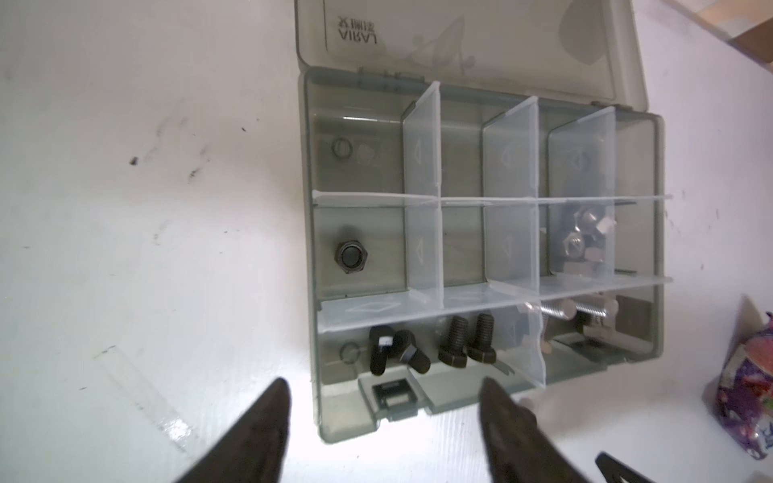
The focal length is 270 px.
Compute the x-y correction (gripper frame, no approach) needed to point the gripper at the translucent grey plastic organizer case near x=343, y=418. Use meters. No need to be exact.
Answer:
left: 0.03 m; down: 0.08 m
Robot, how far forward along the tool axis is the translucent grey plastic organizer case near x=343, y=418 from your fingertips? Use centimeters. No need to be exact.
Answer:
4 cm
